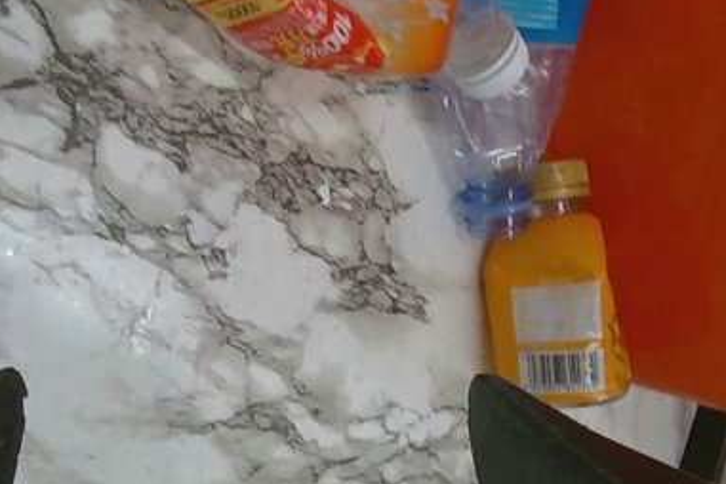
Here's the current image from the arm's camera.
Want to know: the small orange bottle at pixel (x=559, y=342) or the orange bin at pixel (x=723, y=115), nearer the gripper tips? Return JSON.

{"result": "small orange bottle"}

